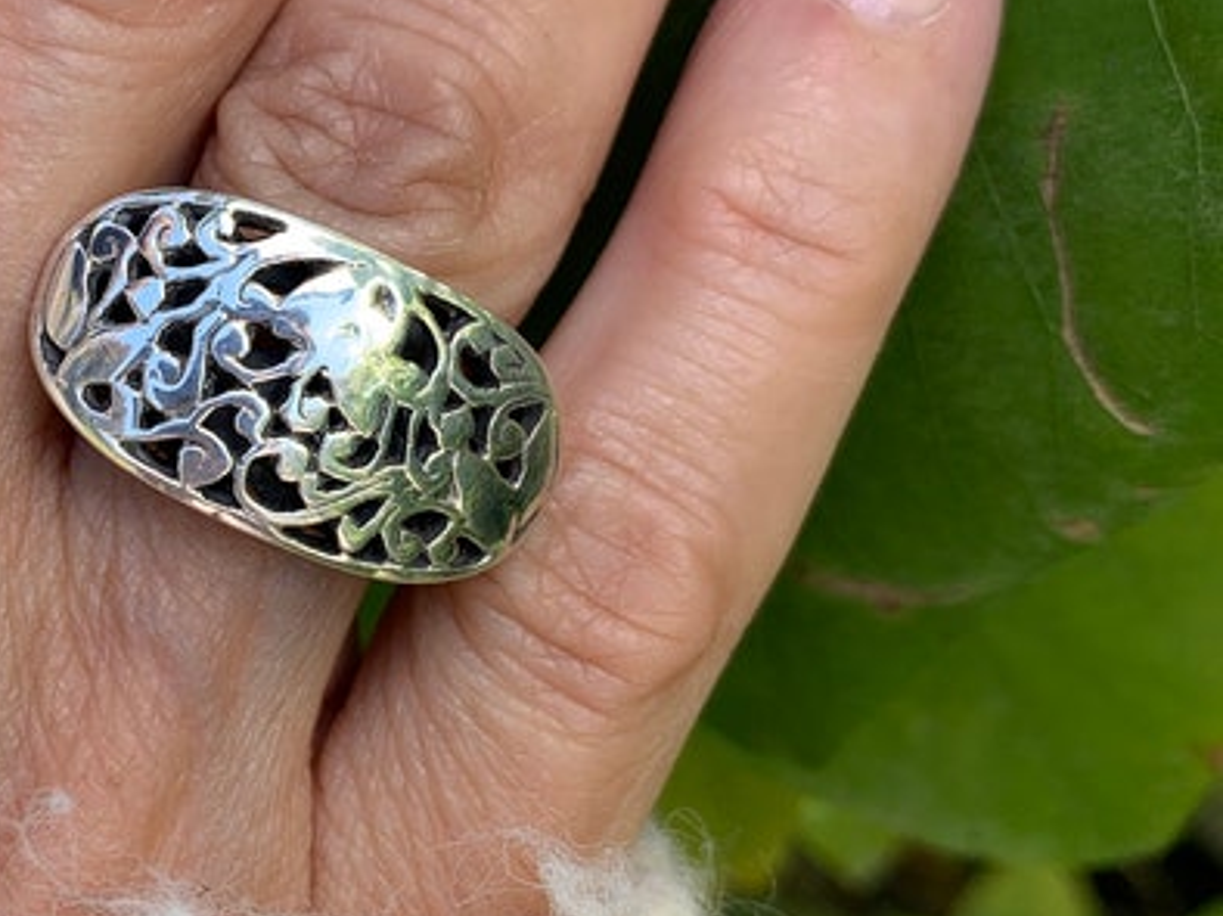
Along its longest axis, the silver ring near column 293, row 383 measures 0.9 inches.
